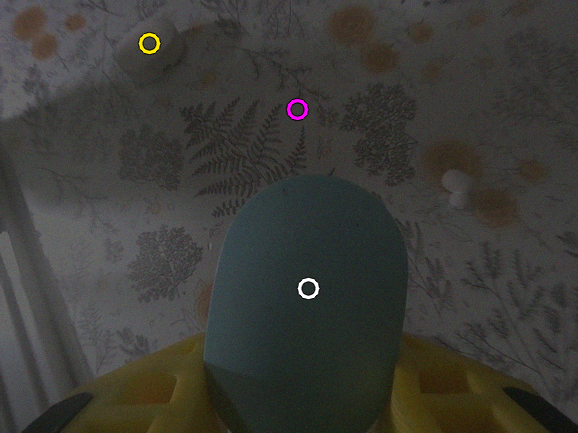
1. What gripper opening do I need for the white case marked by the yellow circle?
2.3 inches
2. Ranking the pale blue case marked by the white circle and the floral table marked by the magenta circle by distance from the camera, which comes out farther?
the floral table
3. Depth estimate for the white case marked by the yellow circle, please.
11.7 inches
